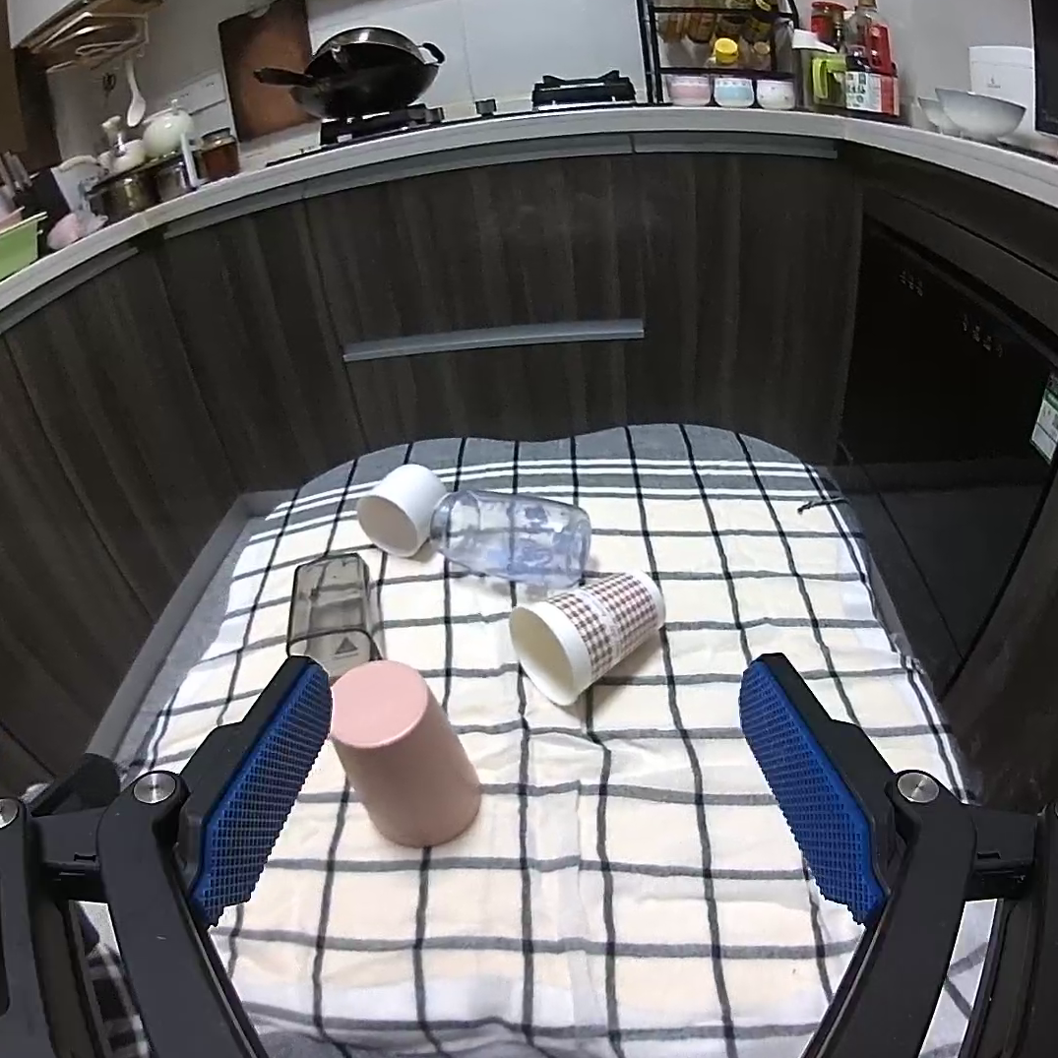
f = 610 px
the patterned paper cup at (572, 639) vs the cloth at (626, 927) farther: patterned paper cup
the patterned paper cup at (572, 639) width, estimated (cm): 6.0
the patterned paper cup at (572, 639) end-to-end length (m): 0.109
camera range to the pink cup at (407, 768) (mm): 285
